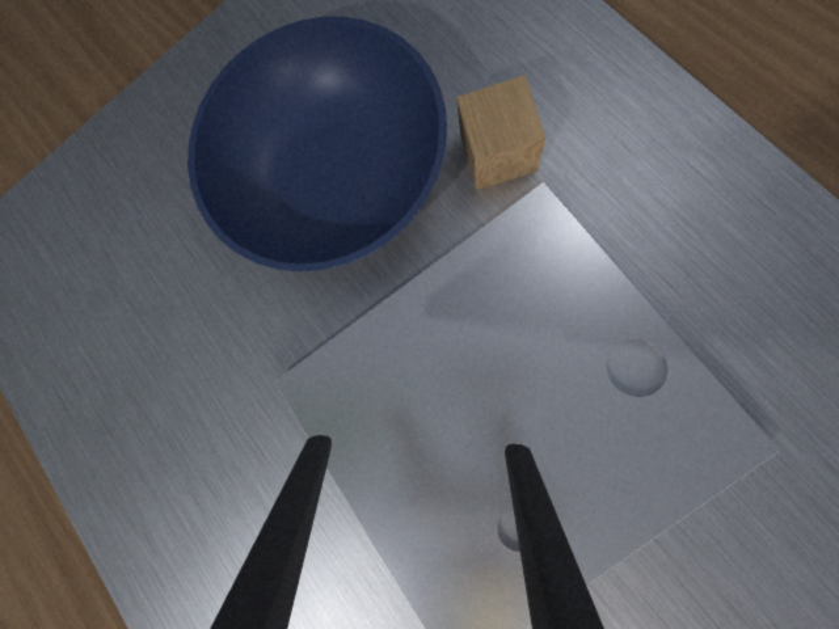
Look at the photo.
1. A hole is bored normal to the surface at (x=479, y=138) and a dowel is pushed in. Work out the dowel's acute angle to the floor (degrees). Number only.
90
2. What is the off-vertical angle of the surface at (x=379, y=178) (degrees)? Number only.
90
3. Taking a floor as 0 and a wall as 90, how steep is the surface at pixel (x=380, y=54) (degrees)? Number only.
62
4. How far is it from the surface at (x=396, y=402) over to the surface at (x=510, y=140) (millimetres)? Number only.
110
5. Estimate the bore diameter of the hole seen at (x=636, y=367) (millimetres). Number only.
22
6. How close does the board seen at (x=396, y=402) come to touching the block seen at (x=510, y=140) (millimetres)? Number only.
8
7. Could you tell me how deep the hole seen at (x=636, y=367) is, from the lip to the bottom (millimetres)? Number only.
3
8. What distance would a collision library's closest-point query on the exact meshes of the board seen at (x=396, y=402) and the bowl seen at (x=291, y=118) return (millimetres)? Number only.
19
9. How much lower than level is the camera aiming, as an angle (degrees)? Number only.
78
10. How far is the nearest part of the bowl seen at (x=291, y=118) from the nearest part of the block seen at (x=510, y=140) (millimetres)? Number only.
6
